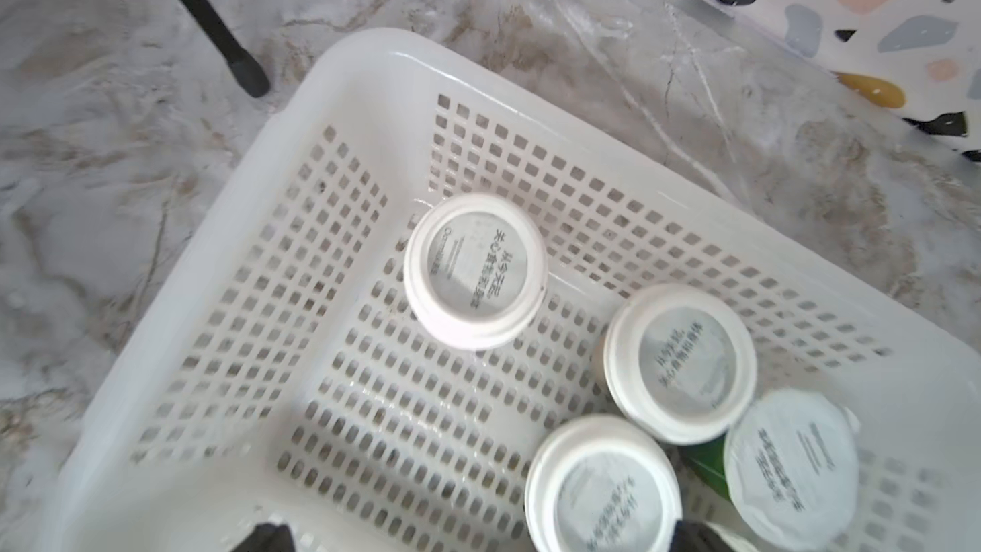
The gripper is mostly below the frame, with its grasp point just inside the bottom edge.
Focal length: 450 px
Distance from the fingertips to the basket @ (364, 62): 0.190 m.
